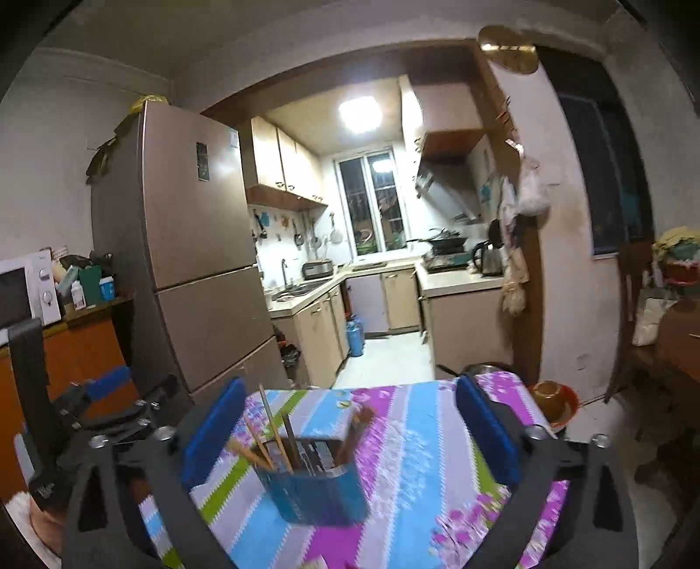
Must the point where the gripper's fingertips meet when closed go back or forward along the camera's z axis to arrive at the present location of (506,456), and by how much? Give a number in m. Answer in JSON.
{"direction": "back", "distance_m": 0.066}

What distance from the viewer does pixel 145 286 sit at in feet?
2.30

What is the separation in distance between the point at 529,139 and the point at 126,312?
190.3 centimetres

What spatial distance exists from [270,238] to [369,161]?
1.72 metres

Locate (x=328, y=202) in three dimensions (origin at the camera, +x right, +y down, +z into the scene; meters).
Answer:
(-0.263, -1.241, 3.331)

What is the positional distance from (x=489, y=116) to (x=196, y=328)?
166.2 centimetres

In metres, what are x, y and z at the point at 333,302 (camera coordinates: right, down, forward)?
(-0.137, 0.034, 2.453)

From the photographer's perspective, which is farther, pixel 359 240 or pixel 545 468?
pixel 359 240

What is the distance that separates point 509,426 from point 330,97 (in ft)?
7.85

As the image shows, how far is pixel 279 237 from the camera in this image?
9.165 feet

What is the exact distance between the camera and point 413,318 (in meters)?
2.99

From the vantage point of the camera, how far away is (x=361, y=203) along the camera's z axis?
339.8 centimetres

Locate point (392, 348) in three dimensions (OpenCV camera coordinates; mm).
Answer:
(458, 519, 2785)

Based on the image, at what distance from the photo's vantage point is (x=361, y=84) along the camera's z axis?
159.3 cm

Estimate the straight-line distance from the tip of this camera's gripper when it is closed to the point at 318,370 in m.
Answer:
1.88

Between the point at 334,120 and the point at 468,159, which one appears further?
the point at 334,120

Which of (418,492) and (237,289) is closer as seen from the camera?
(418,492)

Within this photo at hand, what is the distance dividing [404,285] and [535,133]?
7.035 feet

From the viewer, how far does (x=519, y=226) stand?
108.8 centimetres

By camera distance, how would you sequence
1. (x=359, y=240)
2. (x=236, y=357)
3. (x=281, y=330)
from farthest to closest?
(x=359, y=240) → (x=281, y=330) → (x=236, y=357)

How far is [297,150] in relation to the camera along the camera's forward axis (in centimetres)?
245.8

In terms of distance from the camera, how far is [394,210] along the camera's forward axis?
11.034ft

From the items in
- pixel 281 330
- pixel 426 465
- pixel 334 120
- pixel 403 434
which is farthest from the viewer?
pixel 334 120

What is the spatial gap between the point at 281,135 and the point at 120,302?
2.07 m

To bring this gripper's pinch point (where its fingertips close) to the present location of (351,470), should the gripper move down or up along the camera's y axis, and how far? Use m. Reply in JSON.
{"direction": "down", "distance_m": 0.174}

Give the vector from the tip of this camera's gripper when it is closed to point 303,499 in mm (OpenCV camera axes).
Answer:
(-62, 235, 159)

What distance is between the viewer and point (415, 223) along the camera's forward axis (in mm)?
3227
